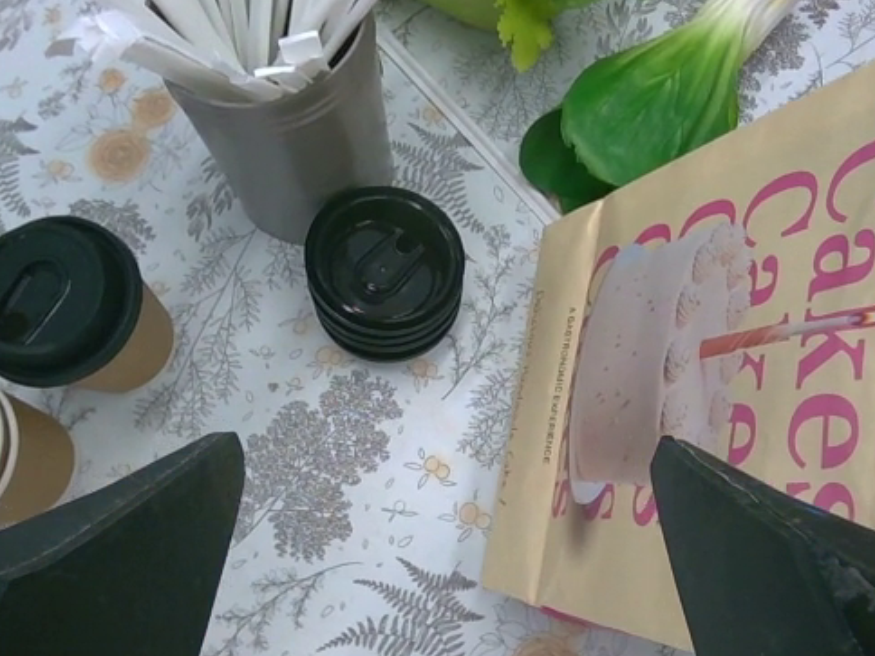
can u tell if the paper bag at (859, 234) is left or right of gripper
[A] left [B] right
B
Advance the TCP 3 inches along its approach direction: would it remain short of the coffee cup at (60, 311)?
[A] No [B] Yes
B
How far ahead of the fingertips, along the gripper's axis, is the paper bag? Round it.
3 inches
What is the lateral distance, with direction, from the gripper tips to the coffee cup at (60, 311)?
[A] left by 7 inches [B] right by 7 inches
A
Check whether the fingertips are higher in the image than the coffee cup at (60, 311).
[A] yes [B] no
B
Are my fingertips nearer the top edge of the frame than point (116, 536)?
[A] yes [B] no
A
